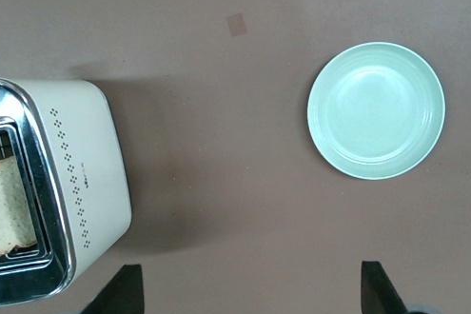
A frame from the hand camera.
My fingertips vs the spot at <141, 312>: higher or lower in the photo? higher
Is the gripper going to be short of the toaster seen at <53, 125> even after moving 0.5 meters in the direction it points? no
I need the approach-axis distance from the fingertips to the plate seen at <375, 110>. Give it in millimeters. 389 millimeters
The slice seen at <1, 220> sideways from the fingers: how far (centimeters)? left by 28.3 centimeters
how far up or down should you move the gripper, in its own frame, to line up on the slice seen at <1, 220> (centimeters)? down by 5.1 centimeters
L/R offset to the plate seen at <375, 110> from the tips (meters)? right by 0.154 meters
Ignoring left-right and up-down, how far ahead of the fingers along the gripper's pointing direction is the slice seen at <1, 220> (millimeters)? 218 millimeters
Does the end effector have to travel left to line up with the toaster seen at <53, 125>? yes
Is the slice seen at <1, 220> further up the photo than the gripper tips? yes
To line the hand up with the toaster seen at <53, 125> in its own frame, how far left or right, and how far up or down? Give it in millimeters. left by 238 millimeters / up by 48 millimeters
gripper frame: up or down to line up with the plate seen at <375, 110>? up
